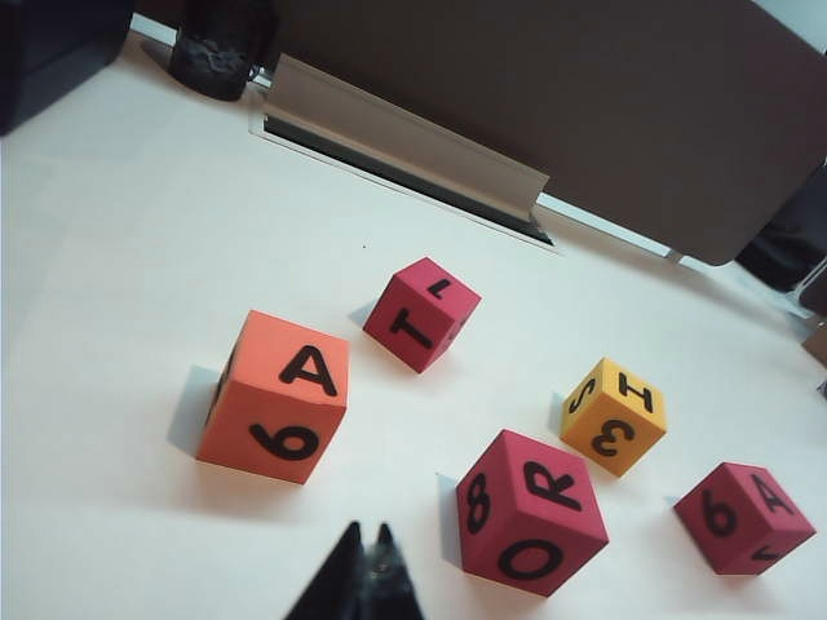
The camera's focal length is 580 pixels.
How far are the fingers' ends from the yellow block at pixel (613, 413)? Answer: 323 mm
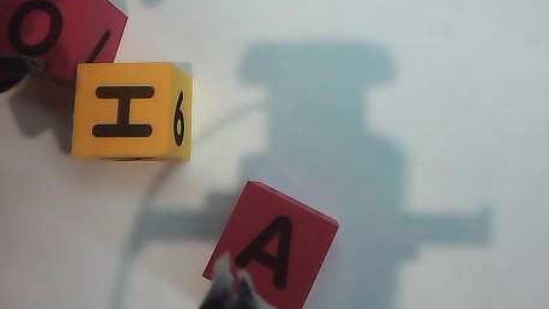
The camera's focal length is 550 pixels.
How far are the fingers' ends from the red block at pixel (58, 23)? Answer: 240 mm
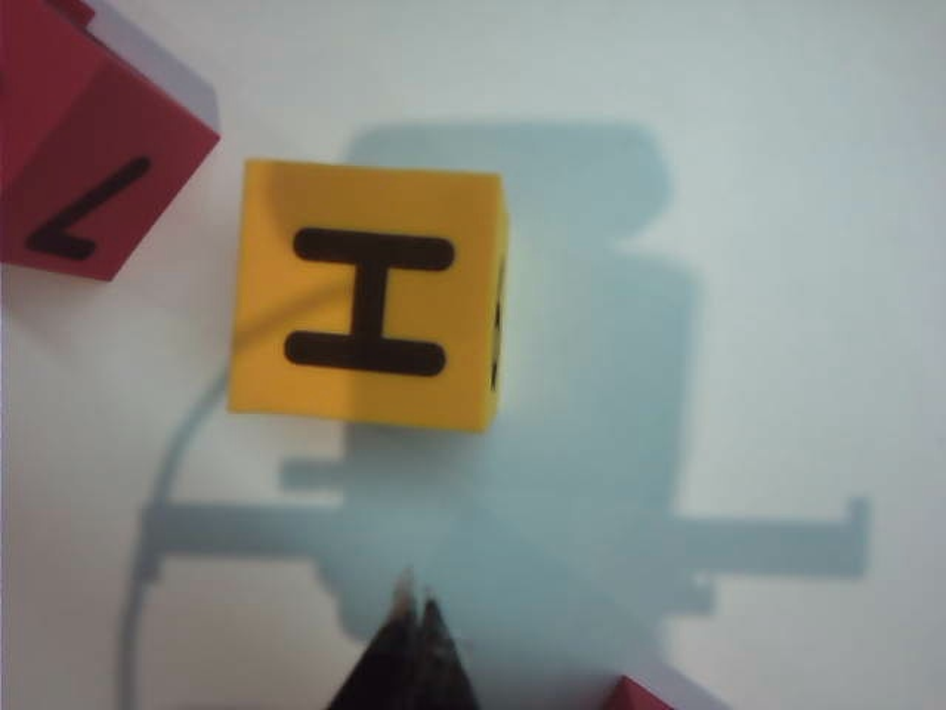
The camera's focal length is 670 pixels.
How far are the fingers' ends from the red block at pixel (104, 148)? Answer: 126 mm
